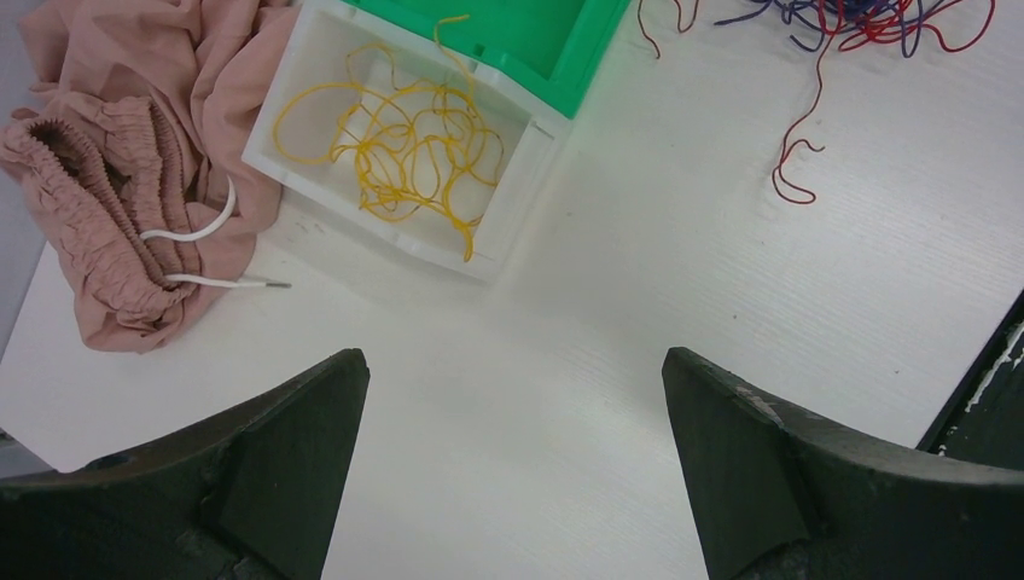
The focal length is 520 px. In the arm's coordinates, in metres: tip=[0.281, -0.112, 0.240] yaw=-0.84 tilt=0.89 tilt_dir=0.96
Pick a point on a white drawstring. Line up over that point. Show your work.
White drawstring: at (219, 222)
Spot straight below the gripper: (604, 310)
Error right in the image ≈ -0.277 m
Error up in the image ≈ 0.067 m
Image right, in the arm's axes = (cos(yaw), sin(yaw)) = (cos(-0.84), sin(-0.84)) = (0.667, -0.745)
Image up, in the arm's axes = (-sin(yaw), cos(yaw)) = (0.745, 0.667)
Move = error right × image right + error up × image up = -0.277 × (0.667, -0.745) + 0.067 × (0.745, 0.667) = (-0.135, 0.251) m
Goal = tip + move = (0.281, -0.112) + (-0.135, 0.251) = (0.146, 0.139) m
Distance to move = √((-0.135)² + 0.251²) = 0.285 m
Lined up before the move (within 0.02 m)? 0.285 ≥ 0.02, so no
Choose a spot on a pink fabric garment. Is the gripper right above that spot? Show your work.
Pink fabric garment: at (155, 67)
Spot straight below the gripper: (604, 310)
Error right in the image ≈ -0.317 m
Error up in the image ≈ 0.181 m
Image right, in the arm's axes = (cos(yaw), sin(yaw)) = (cos(-0.84), sin(-0.84)) = (0.667, -0.745)
Image up, in the arm's axes = (-sin(yaw), cos(yaw)) = (0.745, 0.667)
Move = error right × image right + error up × image up = -0.317 × (0.667, -0.745) + 0.181 × (0.745, 0.667) = (-0.077, 0.357) m
Goal = tip + move = (0.281, -0.112) + (-0.077, 0.357) = (0.204, 0.245) m
Distance to move = √((-0.077)² + 0.357²) = 0.365 m
Lined up (within 0.02 m)? 0.365 ≥ 0.02, so no
